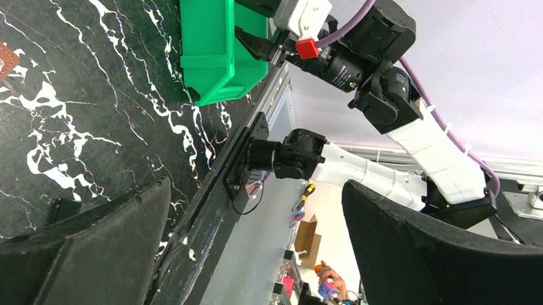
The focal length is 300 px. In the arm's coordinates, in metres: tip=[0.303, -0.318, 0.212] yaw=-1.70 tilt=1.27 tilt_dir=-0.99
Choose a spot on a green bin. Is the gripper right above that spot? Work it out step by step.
Green bin: at (222, 71)
Where the gripper would land: (14, 149)
Error right in the image ≈ 0.203 m
Error up in the image ≈ 0.066 m
Image right, in the arm's axes = (cos(yaw), sin(yaw)) = (cos(-1.70), sin(-1.70)) = (-0.129, -0.992)
Image up, in the arm's axes = (-sin(yaw), cos(yaw)) = (0.992, -0.129)
Move = error right × image right + error up × image up = 0.203 × (-0.129, -0.992) + 0.066 × (0.992, -0.129) = (0.039, -0.210) m
Target = tip + move = (0.303, -0.318) + (0.039, -0.210) = (0.342, -0.528) m
Distance to move = √(0.039² + (-0.210)²) = 0.214 m
Lined up (within 0.02 m)? 0.214 ≥ 0.02, so no
